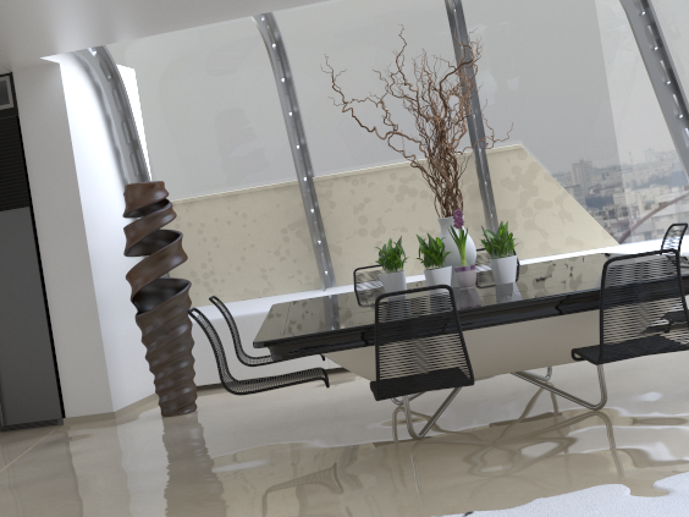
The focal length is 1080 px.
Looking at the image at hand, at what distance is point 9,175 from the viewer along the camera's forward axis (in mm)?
8883

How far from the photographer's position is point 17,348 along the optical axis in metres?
8.94

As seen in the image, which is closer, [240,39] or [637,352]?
[637,352]

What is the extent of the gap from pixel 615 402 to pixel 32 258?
16.2 ft

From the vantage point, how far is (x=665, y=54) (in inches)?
345

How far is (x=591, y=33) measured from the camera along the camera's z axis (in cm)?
885

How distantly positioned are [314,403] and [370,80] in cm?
295

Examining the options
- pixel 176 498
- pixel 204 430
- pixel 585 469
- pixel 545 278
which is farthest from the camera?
pixel 204 430

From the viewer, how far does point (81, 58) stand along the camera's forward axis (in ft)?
30.0

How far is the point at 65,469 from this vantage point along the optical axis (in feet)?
22.4

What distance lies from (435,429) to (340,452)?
0.60 m

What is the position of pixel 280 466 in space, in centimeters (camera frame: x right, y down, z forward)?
(-35, 112, 590)

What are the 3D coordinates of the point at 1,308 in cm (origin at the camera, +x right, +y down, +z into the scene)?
(-281, 41, 895)

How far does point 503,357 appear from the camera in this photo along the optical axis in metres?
5.65

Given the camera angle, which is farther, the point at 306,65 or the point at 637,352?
the point at 306,65

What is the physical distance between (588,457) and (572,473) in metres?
0.27

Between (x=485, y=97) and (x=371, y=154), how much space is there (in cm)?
111

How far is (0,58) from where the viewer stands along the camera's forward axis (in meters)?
8.21

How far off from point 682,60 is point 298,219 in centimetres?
353

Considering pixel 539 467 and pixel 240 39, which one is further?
pixel 240 39

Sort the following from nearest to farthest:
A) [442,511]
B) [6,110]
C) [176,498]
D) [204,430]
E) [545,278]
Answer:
[442,511] → [176,498] → [545,278] → [204,430] → [6,110]

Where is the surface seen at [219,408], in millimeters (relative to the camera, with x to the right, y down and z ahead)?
(-968, 1162, 8435)

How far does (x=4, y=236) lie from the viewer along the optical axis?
8910mm
